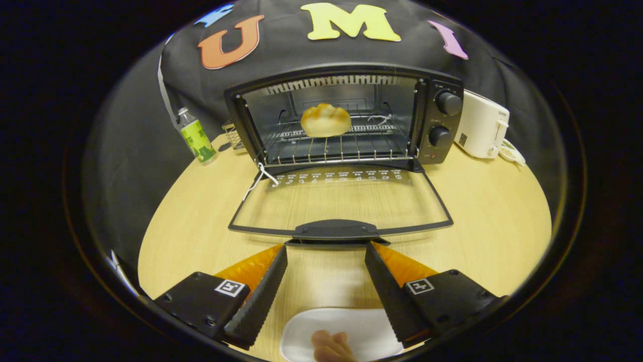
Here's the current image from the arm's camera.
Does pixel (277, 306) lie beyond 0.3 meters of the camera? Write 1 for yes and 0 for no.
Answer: 0
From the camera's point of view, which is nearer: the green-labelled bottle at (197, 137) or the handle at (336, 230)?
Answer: the handle
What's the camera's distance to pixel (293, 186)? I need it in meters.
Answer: approx. 0.273 meters
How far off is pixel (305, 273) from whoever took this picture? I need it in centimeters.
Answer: approx. 16.3 centimeters
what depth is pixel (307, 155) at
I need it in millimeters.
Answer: approx. 256 millimeters
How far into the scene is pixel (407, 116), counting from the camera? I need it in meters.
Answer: approx. 0.206 meters
